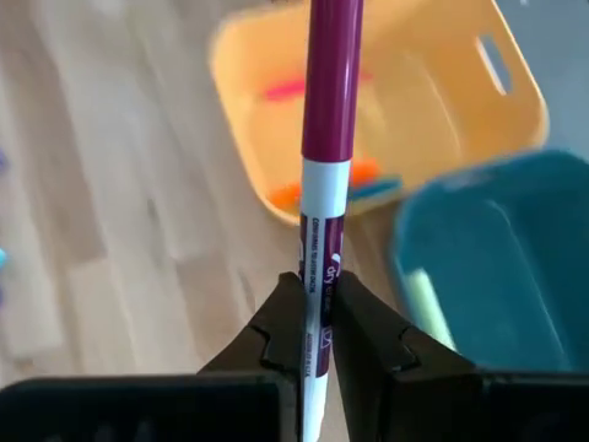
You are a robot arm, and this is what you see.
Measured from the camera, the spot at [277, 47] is 28.7 cm away.
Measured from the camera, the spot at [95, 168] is 30.1 cm away.
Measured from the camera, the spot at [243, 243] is 30.5 cm away.
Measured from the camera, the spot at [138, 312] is 28.5 cm away.
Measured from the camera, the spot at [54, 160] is 29.9 cm away.
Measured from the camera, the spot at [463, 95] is 32.6 cm away.
